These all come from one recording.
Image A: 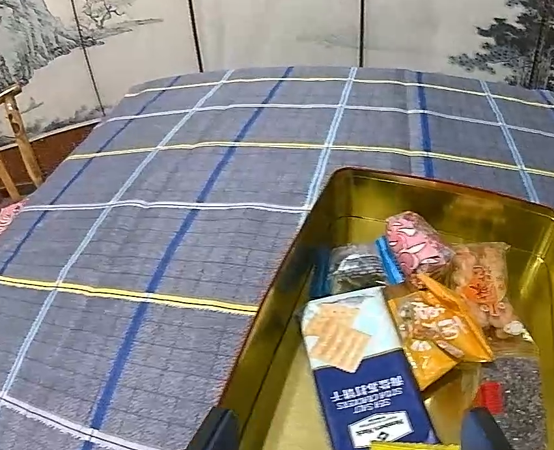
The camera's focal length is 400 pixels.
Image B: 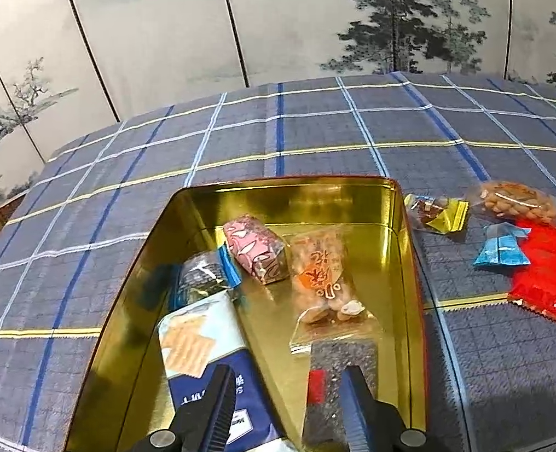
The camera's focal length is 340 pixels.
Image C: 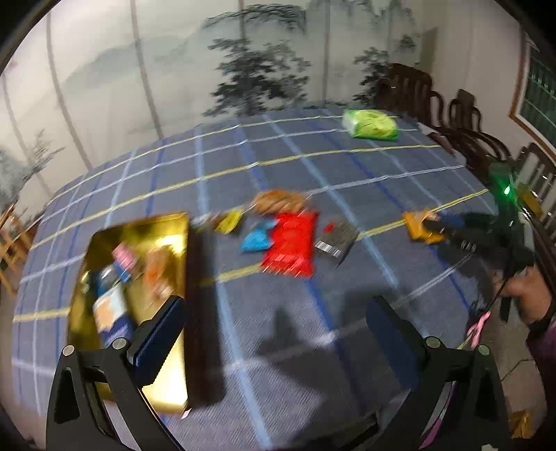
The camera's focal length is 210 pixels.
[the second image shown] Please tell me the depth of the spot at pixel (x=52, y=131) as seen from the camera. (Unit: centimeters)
115.1 centimetres
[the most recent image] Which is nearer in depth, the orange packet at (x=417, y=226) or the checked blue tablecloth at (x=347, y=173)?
The orange packet
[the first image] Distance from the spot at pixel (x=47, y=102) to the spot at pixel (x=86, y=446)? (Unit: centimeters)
165.2 centimetres
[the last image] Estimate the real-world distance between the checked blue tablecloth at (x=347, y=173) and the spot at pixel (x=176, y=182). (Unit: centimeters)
33.3 centimetres
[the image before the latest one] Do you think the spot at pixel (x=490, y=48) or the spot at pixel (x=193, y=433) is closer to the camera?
The spot at pixel (x=193, y=433)
